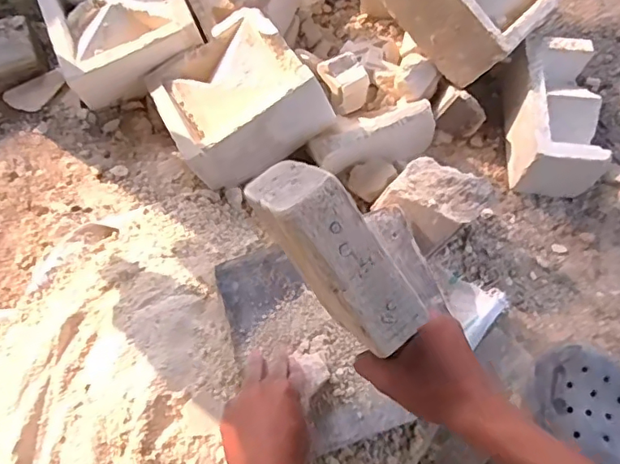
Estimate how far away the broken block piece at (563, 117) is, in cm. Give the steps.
Endpoints: (551, 37), (561, 197)
Real span: about 22.8 cm
Span in pixels = sqrt((561 - 551)^2 + (197 - 37)^2) = 160 px
Focal length: about 550 px
Depth = focal length * real span / span in pixels = 550 * 22.8 / 160 = 78.4 cm
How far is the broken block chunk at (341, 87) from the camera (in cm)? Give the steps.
Endpoints: (334, 56), (359, 109)
Real span: about 8.6 cm
Span in pixels = sqrt((359 - 334)^2 + (109 - 56)^2) = 59 px
Depth = focal length * real span / span in pixels = 550 * 8.6 / 59 = 80.2 cm
